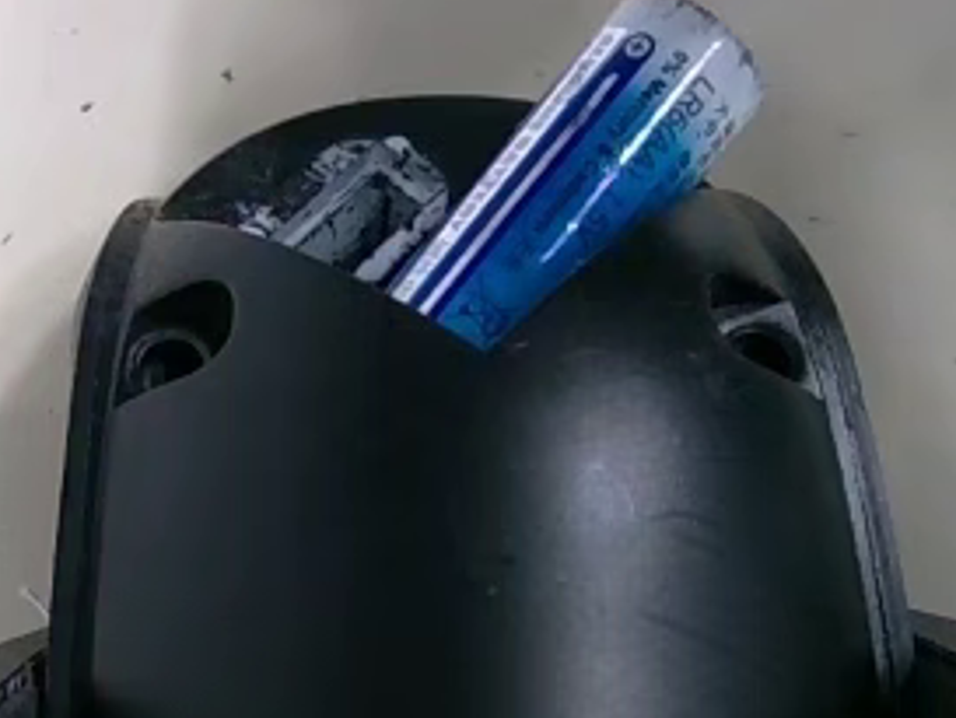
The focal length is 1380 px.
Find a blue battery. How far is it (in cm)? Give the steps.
Pixel: (663, 89)
Endpoints: (460, 335), (719, 22)
Span in the image = sqrt((719 - 460)^2 + (335 - 22)^2) = 406 px
Physical span: about 2.9 cm
Depth = focal length * physical span / span in the image = 1380 * 2.9 / 406 = 9.9 cm
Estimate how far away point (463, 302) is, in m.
0.095
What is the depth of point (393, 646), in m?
0.085
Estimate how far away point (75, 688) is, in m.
0.088
